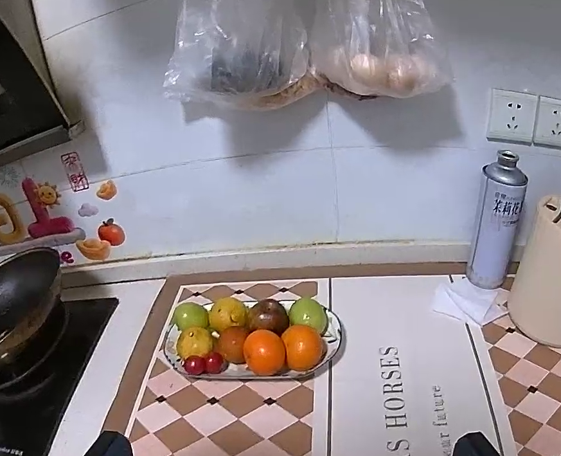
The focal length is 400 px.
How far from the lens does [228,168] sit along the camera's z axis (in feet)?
2.258

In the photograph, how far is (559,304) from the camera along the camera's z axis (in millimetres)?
482

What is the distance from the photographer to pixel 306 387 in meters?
0.527

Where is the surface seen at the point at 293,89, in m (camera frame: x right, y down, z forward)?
(0.018, -0.206, 0.560)

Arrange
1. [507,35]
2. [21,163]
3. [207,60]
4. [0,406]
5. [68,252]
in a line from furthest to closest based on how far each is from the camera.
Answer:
[68,252] → [21,163] → [0,406] → [507,35] → [207,60]

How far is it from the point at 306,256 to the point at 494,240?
13.74 inches

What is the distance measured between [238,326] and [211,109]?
352 mm

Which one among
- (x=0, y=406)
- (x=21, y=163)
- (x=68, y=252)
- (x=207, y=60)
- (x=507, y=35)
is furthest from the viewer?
(x=68, y=252)

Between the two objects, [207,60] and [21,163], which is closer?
[207,60]

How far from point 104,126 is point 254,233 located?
348 mm

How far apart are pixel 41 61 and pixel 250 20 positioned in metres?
0.383

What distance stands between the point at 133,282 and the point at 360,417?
0.558 m

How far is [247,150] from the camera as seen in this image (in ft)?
2.187

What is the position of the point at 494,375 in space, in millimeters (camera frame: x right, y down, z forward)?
(317, 201, 493)

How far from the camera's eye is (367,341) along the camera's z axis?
0.587 meters

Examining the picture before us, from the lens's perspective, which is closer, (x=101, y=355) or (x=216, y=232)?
(x=101, y=355)

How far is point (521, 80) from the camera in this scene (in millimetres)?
540

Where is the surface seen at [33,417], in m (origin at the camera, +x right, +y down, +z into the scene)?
(-0.424, 0.290, 0.517)

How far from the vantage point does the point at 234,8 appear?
0.442 metres

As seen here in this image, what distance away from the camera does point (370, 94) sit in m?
0.526

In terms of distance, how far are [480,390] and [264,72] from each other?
524mm

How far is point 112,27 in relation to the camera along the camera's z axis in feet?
1.814
